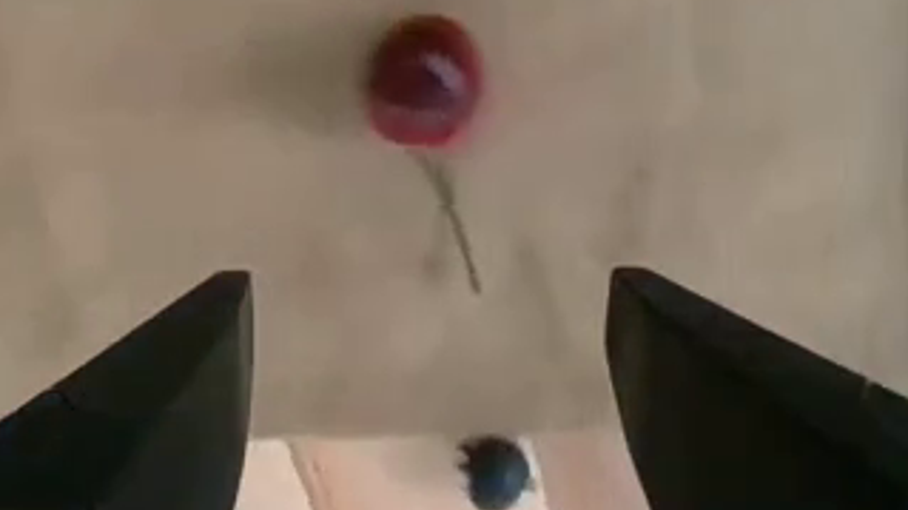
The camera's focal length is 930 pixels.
What's the minimum gripper opening that fits around the red cherry at <428, 58>, in millimetres? No need to be exact. Write numbers in words. -> Twenty millimetres.
The red cherry at <428, 58> or the small dark ball at <496, 465>: which one is farther away from the camera? -> The small dark ball.
